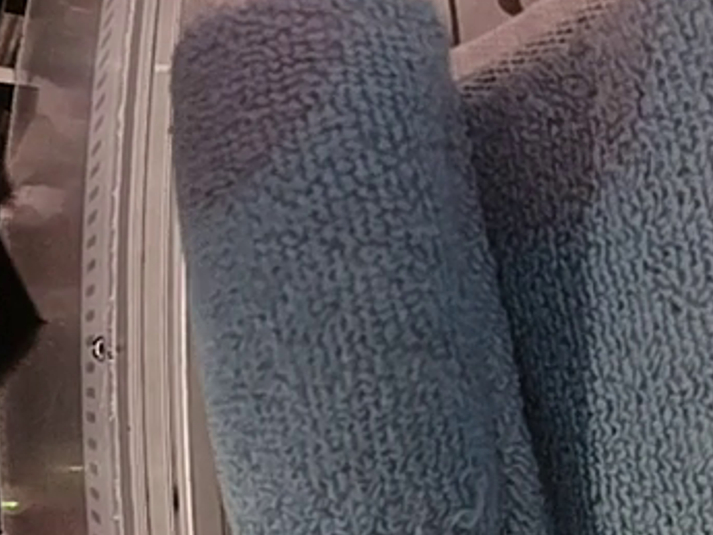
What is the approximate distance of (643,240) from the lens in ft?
0.234

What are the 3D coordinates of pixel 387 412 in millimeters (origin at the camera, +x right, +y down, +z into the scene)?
(3, 15, 73)

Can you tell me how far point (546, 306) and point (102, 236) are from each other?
0.789 feet

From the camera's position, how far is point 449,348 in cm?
7.6

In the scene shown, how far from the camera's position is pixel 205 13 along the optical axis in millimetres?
79

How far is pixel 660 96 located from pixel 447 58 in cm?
2.8

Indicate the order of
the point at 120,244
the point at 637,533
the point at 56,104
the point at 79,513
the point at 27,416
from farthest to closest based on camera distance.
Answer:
the point at 27,416
the point at 56,104
the point at 79,513
the point at 120,244
the point at 637,533

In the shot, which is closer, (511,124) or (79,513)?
(511,124)

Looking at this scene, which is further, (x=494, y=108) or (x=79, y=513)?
(x=79, y=513)

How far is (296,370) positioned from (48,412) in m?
0.357

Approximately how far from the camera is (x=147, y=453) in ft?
0.754

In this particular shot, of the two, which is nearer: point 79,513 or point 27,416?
point 79,513

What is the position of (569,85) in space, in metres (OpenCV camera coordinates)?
(0.025, -0.022, 0.079)

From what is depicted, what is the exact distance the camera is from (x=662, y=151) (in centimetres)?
6.9

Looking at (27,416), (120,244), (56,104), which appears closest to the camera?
(120,244)

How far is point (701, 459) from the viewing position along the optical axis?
0.214 ft

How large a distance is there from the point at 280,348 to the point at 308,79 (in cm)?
2.9

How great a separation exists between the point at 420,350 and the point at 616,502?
0.094 ft

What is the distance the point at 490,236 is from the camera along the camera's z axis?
0.289ft

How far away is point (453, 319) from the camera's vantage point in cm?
7.6

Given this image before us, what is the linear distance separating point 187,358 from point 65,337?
0.166 m

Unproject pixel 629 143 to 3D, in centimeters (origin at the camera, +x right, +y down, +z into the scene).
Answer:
(3.0, -1.4, 7.3)

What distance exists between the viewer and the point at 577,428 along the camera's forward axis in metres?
0.077
